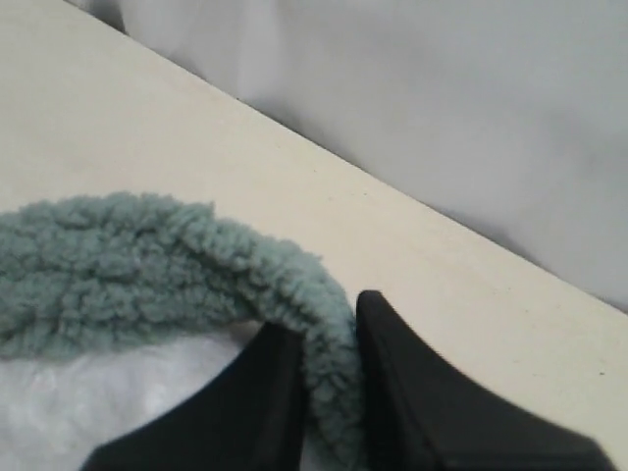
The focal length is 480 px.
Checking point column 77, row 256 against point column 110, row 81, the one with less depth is point column 77, row 256.
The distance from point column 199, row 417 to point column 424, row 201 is thirty-six centimetres.
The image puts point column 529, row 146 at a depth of thirty-three centimetres.
